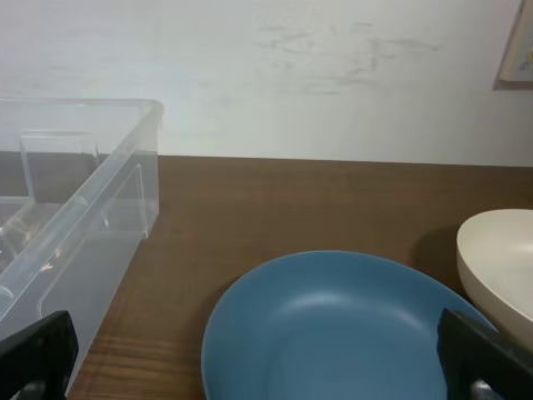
For alignment with the blue plate at (341, 323), would you move the gripper left or right?
Options: right | left

right

For alignment with the container at (87, 211), would you move the gripper left or right?
Options: right | left

left

Along the direction of approach, how far does the container at (87, 211) lie ahead of the tips?
Options: 31 millimetres | 67 millimetres | 145 millimetres

145 millimetres

If the hand keeps moving straight where it points, how far until the fingertips are level with the blue plate at (341, 323)?
Options: 114 millimetres | 165 millimetres

165 millimetres

